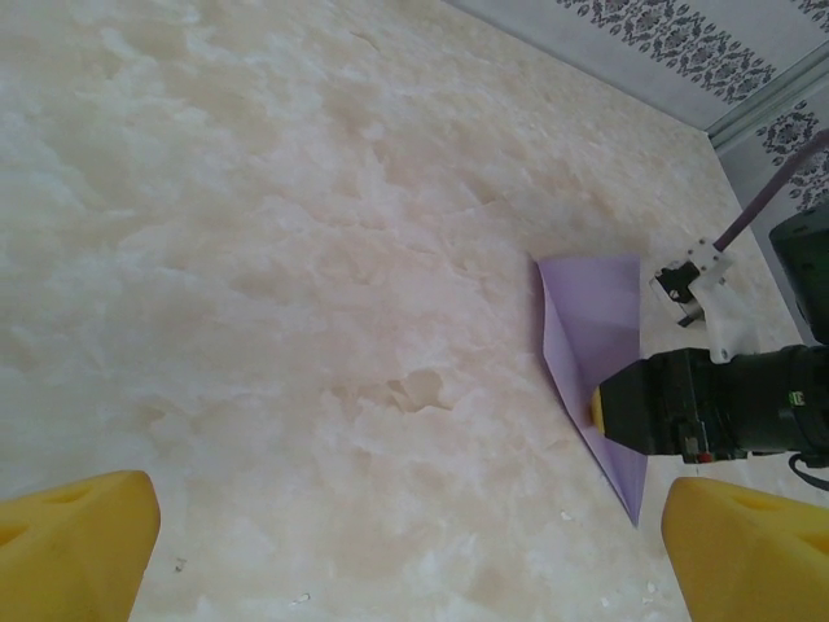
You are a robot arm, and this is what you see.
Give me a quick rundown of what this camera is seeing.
A folded sheet of purple paper lies on a cream, marble-patterned surface, with a black robot arm reaching over it from the right. Two yellow fingertips show at the bottom corners of the frame. There's a grey patterned wall or panel at the top right.
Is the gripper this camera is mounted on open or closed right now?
It's open, with its two fingers well apart.
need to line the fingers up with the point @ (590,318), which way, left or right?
right
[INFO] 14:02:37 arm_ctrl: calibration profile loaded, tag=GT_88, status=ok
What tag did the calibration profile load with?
The tag is GT_88.
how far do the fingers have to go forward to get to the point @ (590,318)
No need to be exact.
~31 cm
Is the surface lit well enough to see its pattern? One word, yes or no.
Yes
